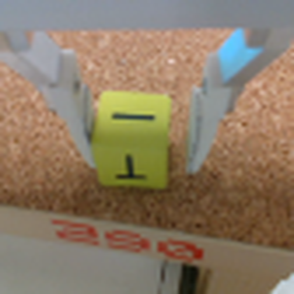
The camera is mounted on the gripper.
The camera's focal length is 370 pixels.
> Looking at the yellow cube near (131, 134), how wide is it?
3cm.
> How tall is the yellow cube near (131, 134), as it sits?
3cm.
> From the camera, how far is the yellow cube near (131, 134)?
16cm.
